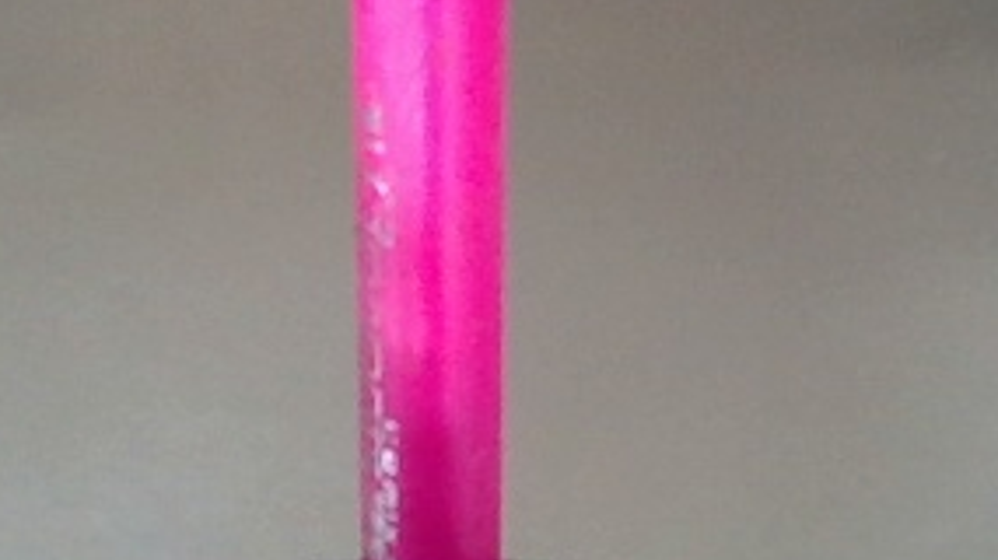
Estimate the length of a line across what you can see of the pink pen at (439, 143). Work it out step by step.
True size ≈ 1.4 cm
Endpoints: (358, 143), (502, 143)
Size in pixels = 502 − 358 = 144 px
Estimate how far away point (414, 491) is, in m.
0.140
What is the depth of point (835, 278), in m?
0.408
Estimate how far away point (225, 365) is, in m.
0.423
